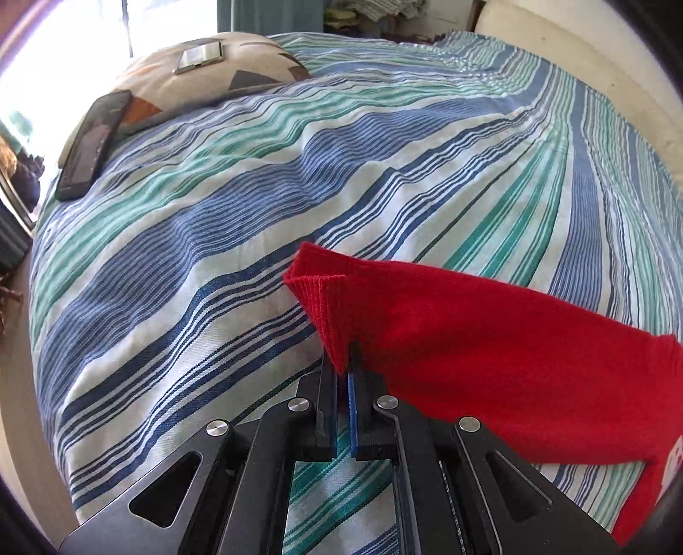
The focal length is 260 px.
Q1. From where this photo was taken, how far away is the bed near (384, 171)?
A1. 168 millimetres from the camera.

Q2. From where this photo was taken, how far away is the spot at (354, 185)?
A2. 164 millimetres from the camera.

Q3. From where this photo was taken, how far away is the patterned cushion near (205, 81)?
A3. 224 millimetres from the camera.

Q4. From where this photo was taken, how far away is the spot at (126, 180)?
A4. 154 millimetres from the camera.

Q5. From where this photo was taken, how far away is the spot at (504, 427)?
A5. 84 millimetres from the camera.

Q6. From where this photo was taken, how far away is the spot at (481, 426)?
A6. 60 millimetres from the camera.

